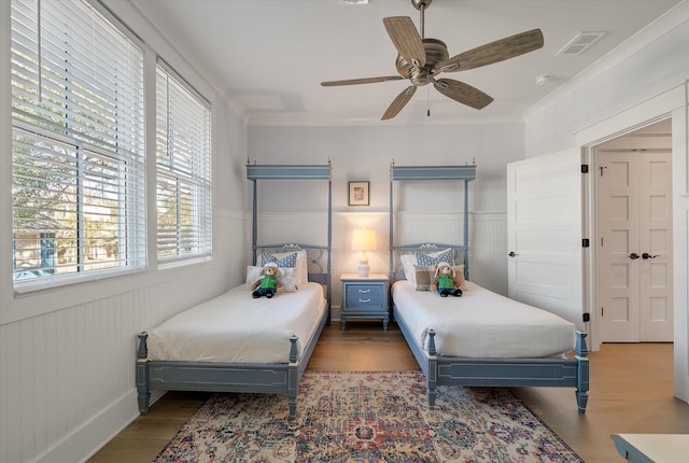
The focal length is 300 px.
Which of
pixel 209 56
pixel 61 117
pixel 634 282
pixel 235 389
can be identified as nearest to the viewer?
pixel 61 117

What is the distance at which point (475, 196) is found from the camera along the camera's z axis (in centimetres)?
429

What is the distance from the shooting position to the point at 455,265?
3963mm

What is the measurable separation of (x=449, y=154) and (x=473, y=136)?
0.43 m

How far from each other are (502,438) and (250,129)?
4.40 metres

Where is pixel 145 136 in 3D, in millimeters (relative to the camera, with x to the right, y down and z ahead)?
(-1462, -701, 2197)

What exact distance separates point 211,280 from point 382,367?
1.97 m

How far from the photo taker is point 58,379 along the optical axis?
1530mm

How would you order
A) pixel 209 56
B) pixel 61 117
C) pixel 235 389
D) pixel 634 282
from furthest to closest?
pixel 634 282 > pixel 209 56 > pixel 235 389 > pixel 61 117

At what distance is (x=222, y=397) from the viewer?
2305mm

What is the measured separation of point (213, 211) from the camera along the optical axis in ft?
10.7

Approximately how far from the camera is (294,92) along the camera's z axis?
3.45 m

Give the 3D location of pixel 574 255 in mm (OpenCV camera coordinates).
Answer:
(2448, 258, 3180)

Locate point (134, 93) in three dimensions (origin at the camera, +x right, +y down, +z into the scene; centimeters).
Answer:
(-149, -98, 211)

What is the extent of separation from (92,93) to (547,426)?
3.52 meters

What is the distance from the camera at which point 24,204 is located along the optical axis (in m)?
1.41

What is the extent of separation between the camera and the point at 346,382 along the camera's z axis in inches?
98.7

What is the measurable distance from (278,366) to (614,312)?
12.4ft

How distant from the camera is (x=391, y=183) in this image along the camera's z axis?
417cm

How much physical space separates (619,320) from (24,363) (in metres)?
5.04

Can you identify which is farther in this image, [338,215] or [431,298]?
[338,215]

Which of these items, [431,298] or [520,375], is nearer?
[520,375]

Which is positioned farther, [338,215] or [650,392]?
[338,215]
